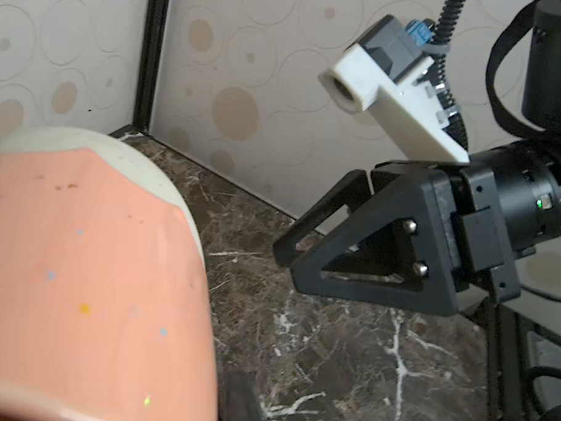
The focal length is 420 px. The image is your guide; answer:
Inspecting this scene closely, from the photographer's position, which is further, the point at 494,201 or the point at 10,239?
the point at 494,201

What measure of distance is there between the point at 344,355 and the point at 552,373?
0.731 ft

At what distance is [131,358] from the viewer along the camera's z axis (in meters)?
0.065

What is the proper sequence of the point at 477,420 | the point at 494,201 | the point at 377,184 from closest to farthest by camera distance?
the point at 494,201 < the point at 377,184 < the point at 477,420

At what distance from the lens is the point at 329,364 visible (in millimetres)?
576

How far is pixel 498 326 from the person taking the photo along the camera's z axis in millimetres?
739

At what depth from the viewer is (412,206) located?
0.224 meters

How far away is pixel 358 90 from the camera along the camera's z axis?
0.238m

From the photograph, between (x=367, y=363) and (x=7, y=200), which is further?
(x=367, y=363)

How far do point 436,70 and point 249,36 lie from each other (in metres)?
0.534

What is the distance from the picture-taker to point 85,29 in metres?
0.625

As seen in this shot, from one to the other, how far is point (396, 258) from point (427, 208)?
0.130 ft

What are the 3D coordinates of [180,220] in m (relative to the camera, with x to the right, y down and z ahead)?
(-0.026, 0.002, 0.104)

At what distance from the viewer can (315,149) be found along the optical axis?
782mm

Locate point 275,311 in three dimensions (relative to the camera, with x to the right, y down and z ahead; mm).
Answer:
(-12, 128, 607)

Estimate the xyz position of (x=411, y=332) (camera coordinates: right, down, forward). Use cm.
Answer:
(18.0, 16.0, 66.7)

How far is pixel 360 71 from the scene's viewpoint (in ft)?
0.778

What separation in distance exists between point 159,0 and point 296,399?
2.166ft

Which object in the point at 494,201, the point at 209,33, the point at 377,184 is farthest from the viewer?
the point at 209,33

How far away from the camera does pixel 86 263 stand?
0.071 metres

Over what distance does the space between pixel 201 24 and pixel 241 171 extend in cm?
28.7

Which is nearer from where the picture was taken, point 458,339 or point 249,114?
point 458,339

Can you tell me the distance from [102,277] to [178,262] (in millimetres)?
23
